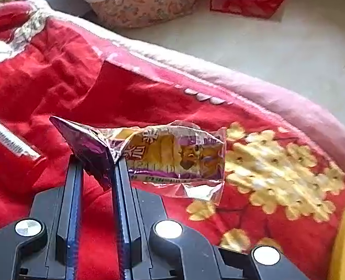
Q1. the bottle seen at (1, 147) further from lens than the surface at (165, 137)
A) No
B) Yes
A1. B)

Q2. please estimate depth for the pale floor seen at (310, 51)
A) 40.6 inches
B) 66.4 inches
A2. A)

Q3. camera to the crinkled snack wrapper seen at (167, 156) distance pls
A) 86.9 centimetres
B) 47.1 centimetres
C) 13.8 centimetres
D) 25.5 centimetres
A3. C)

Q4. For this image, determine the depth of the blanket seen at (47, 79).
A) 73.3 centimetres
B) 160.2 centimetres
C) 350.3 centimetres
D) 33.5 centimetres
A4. D)

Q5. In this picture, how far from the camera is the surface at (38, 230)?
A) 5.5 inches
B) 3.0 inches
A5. B)

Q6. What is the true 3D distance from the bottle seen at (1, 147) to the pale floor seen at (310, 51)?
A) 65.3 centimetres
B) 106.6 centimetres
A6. B)

